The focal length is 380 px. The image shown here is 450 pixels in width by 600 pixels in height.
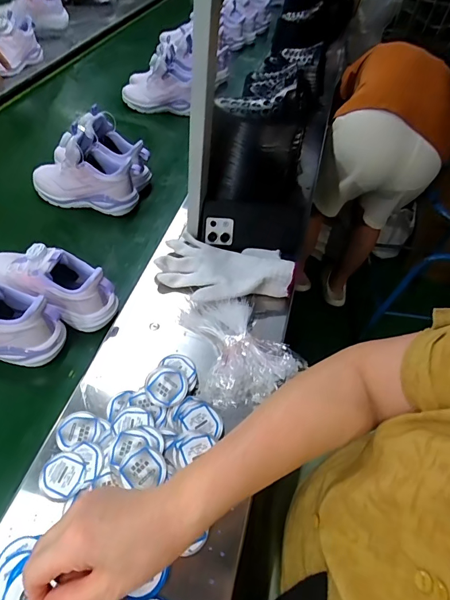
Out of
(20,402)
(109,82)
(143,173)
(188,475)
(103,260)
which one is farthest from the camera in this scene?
(109,82)

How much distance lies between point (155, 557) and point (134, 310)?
1.235 ft

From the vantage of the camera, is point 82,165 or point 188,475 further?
point 82,165

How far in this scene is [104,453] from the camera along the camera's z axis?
40.9 cm

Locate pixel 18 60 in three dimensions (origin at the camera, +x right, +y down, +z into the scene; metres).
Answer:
(-0.571, -0.659, 1.020)

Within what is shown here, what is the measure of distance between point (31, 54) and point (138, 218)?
0.71 meters

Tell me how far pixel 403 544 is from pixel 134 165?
2.113 feet

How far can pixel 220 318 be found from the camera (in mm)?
530

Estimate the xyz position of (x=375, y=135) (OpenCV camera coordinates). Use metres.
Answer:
(0.399, -0.439, 1.042)

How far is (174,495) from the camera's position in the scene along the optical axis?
11.16 inches

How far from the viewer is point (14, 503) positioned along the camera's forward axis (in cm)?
37.5

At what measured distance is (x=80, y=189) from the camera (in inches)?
27.23

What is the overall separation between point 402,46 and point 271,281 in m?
1.05

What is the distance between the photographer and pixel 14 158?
1014mm

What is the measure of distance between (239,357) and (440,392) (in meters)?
0.25

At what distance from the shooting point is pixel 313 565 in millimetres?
398

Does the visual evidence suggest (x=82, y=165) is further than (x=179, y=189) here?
No

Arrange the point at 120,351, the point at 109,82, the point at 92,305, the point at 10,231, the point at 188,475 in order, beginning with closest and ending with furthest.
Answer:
the point at 188,475
the point at 92,305
the point at 120,351
the point at 10,231
the point at 109,82

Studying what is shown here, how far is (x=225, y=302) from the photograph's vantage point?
1.792 ft

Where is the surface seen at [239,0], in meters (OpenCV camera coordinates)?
(0.054, -1.256, 1.607)

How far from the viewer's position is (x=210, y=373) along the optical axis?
18.89 inches

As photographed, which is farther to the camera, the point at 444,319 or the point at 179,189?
the point at 179,189

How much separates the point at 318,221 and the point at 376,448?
1.15m
